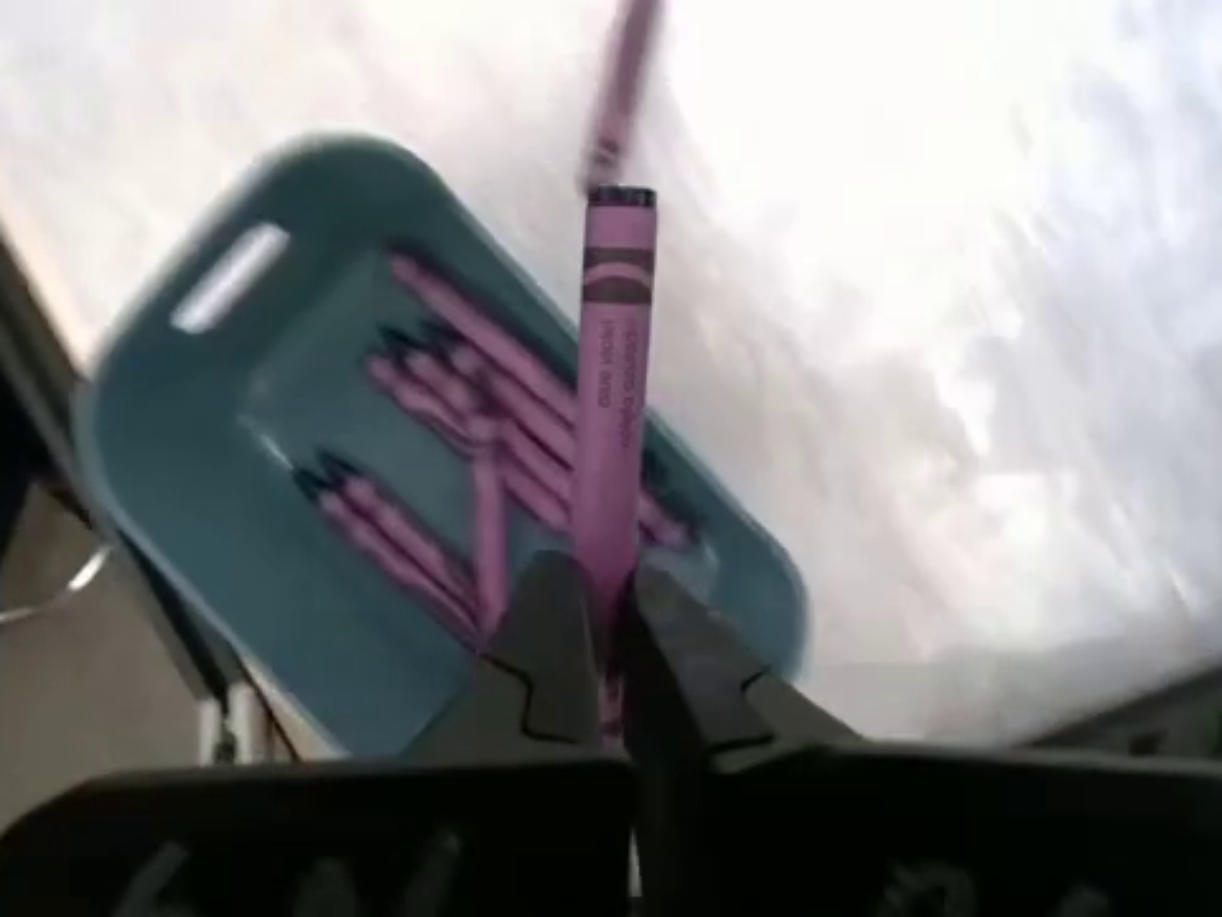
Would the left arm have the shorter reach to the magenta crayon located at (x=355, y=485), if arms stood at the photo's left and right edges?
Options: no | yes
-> yes
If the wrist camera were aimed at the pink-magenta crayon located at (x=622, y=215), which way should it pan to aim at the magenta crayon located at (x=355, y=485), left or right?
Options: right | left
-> left
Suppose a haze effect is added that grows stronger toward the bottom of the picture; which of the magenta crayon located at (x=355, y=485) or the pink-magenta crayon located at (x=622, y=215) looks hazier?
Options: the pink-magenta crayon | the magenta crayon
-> the magenta crayon
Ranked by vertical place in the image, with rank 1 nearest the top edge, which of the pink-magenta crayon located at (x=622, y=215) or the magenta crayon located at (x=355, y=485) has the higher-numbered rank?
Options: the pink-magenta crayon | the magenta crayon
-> the magenta crayon
